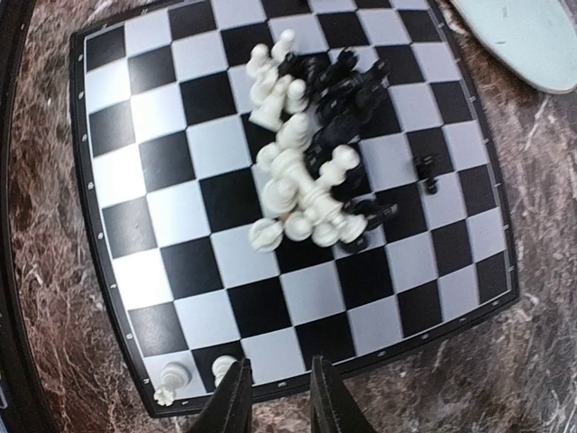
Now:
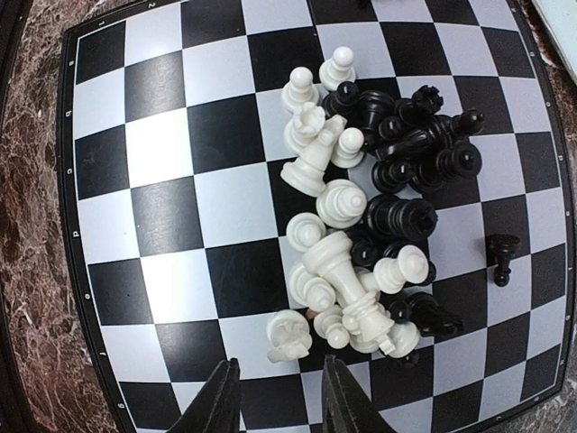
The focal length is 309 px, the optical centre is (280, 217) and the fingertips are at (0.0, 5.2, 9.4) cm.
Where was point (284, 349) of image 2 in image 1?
[261, 235]
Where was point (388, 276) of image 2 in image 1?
[331, 171]
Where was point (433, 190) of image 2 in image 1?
[362, 123]
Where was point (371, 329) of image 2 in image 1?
[323, 209]
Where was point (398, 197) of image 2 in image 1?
[334, 124]
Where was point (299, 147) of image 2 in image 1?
[261, 99]
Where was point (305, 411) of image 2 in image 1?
[286, 311]
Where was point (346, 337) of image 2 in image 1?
[308, 228]
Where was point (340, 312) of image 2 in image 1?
[301, 210]
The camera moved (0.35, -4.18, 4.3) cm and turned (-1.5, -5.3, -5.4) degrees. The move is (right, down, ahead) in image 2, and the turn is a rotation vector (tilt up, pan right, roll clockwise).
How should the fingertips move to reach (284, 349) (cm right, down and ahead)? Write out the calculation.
Same point in image 1: (261, 235)
Lens distortion: small
Corrected for the turn = (261, 235) rotated by (1.5, 5.3, 5.4) degrees = (288, 226)
Disparity in y = 226 - 349 = -123 px
Pixels from centre = 226 - 217 = 9 px
Depth = (focal length * move down - pixels from centre * move ahead) / disparity = (309 * (-4.18) - 9 * 4.3) / (-123) = (-1291.62 - 38.7) / (-123) = -1330.32 / (-123) = 10.8 cm
Right of the camera ≈ 0.1 cm
Down from the camera ≈ 4.9 cm
Offset = (right, down, depth) - fingertips = (0.1, 4.9, 10.8) - (0.0, 5.2, 9.4) = (0.1, -0.3, 1.4) cm
Between the fingers? maybe
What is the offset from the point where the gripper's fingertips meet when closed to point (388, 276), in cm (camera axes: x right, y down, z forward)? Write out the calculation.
Same point in image 1: (331, 171)
Lens distortion: small
Corrected for the turn = (331, 171) rotated by (1.5, 5.3, 5.4) degrees = (366, 168)
Disparity in y = 168 - 276 = -108 px
Pixels from centre = 168 - 217 = -49 px
Depth = (focal length * move down - pixels from centre * move ahead) / disparity = (309 * (-4.18) - (-49) * 4.3) / (-108) = (-1291.62 - (-210.7)) / (-108) = -1080.92 / (-108) = 10.0 cm
Right of the camera ≈ 3.7 cm
Down from the camera ≈ 2.0 cm
Offset = (right, down, depth) - fingertips = (3.7, 2.0, 10.0) - (0.0, 5.2, 9.4) = (3.7, -3.2, 0.6) cm
Between the fingers? no
